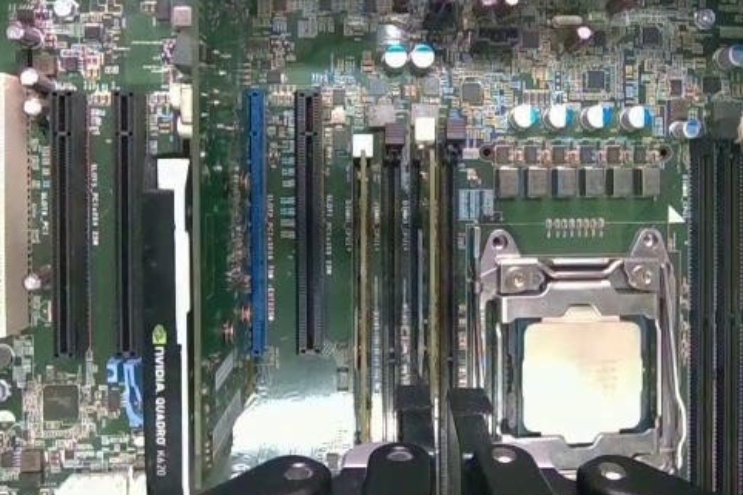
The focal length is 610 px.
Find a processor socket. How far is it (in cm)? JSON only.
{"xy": [578, 370], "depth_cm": 21.5}
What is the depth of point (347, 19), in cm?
21.7
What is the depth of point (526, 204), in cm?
22.1
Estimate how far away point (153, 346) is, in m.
0.14
